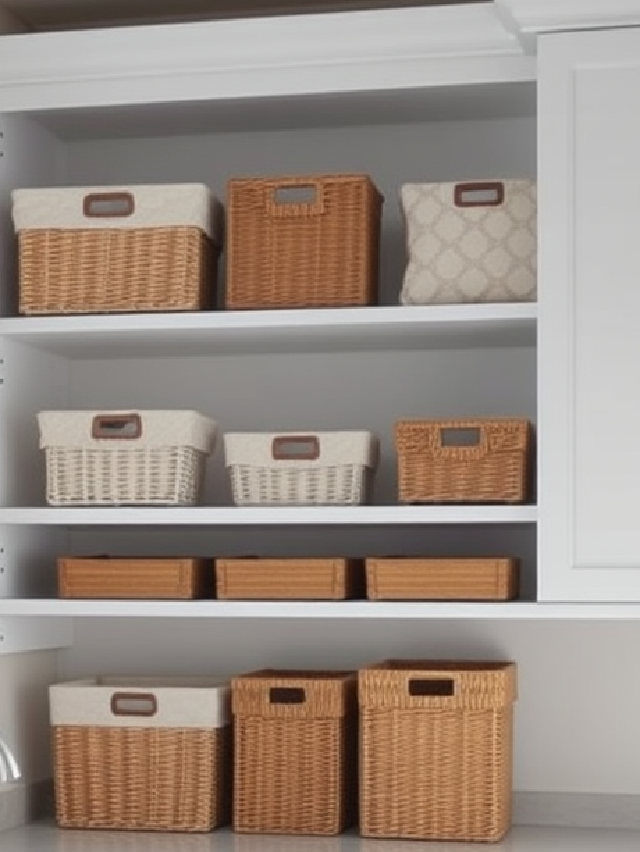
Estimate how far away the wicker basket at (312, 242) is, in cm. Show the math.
Edges: (224, 242), (380, 242)
Actual span ≈ 29.9 cm
Span in the image = 380 − 224 = 156 px
Focal length ≈ 2070 px
Depth = focal length × actual span / span in the image = 2070 × 29.9 / 156 = 396.8 cm
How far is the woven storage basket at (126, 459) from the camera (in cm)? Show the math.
Edges: (39, 445), (214, 445)
Actual span ≈ 34.6 cm
Span in the image = 214 − 39 = 175 px
Depth = focal length × actual span / span in the image = 2070 × 34.6 / 175 = 409.3 cm
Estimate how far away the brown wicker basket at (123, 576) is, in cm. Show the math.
Edges: (56, 578), (209, 580)
Actual span ≈ 30.7 cm
Span in the image = √((209 − 56)² + (580 − 578)²) = 153 px
Depth = focal length × actual span / span in the image = 2070 × 30.7 / 153 = 415.4 cm
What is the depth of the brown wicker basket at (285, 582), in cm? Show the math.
Edges: (214, 579), (357, 579)
Actual span ≈ 28.1 cm
Span in the image = 357 − 214 = 143 px
Depth = focal length × actual span / span in the image = 2070 × 28.1 / 143 = 406.8 cm
